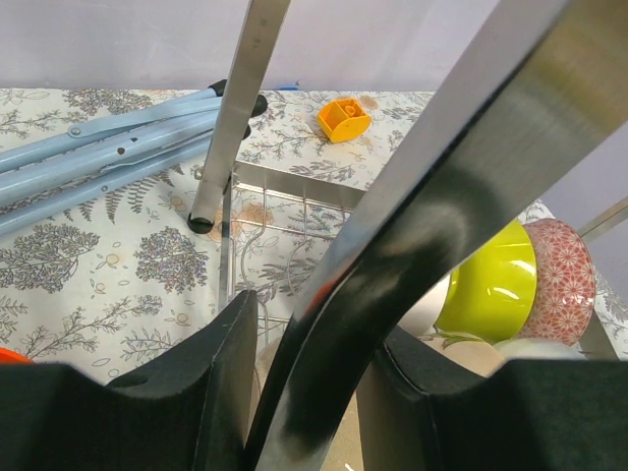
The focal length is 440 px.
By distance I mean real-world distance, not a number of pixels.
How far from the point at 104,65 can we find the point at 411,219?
45.1 centimetres

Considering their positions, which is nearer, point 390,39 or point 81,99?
point 81,99

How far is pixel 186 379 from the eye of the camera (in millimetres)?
72

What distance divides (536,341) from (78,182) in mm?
355

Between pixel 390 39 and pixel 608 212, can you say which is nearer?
pixel 608 212

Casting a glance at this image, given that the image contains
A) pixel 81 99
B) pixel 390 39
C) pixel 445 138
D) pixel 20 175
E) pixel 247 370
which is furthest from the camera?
pixel 390 39

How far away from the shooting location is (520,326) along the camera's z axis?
320mm

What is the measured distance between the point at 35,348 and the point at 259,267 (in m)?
0.18

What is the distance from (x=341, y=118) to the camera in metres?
0.51

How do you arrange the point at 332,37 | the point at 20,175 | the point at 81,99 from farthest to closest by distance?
1. the point at 332,37
2. the point at 81,99
3. the point at 20,175

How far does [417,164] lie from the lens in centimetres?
6.5

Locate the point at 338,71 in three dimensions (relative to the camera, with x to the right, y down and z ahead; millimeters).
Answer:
(33, -221, 593)

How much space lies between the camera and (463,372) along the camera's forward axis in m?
0.08

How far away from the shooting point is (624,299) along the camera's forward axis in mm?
649

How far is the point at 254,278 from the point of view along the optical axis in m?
0.38

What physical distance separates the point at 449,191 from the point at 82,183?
34.1cm

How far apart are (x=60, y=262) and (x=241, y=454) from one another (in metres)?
0.28

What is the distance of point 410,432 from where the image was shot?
6.3cm

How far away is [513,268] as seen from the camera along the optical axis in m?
0.31

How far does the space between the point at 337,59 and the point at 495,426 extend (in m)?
0.59

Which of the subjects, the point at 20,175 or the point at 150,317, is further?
the point at 150,317

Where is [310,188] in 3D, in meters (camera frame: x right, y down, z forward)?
(-0.003, -0.049, 0.459)

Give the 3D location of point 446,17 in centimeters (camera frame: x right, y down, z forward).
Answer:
(18.3, -30.0, 60.3)
